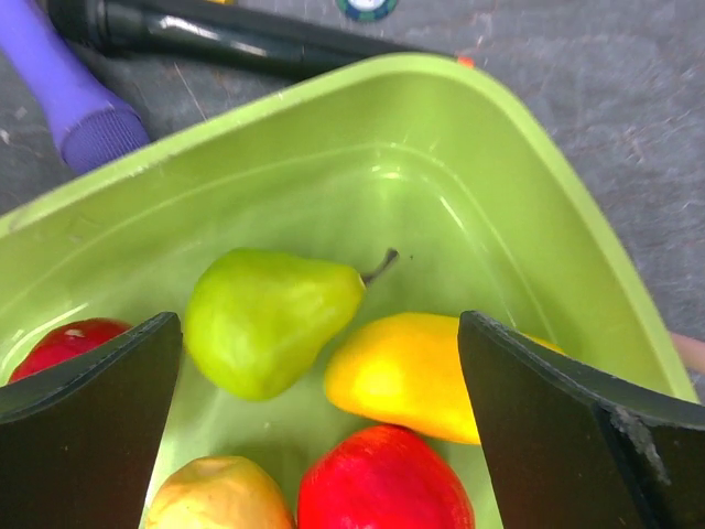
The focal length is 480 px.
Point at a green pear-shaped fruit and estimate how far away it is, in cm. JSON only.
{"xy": [275, 300], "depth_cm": 21.0}
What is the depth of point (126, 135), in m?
0.254
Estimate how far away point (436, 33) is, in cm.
29.5
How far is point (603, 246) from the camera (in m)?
0.197
